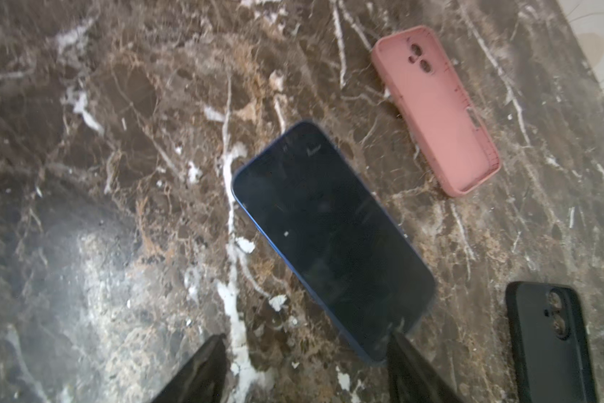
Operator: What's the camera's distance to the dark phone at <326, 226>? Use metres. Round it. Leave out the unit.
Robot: 0.16
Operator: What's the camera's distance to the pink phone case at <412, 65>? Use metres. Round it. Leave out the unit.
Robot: 0.23
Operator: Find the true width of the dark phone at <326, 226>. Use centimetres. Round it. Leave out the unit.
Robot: 8
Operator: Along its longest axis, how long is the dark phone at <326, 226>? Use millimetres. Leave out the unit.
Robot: 154
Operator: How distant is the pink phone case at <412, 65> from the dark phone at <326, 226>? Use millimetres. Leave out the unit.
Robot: 179
